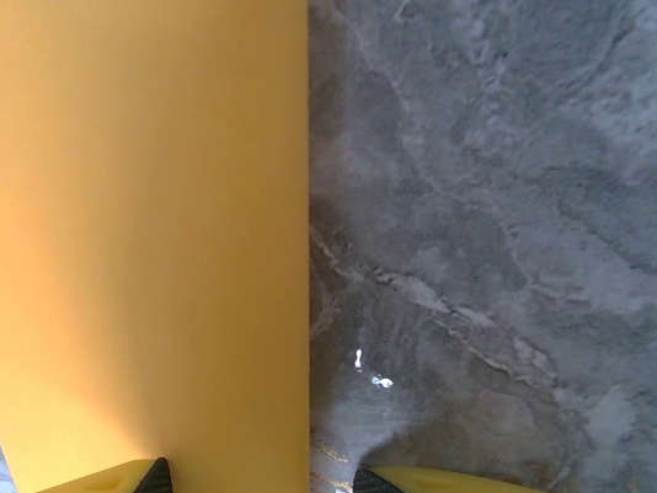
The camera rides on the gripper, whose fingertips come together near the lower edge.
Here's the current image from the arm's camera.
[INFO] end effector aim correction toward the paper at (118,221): left by 0.026 metres, up by 0.049 metres
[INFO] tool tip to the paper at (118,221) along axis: 0.009 metres
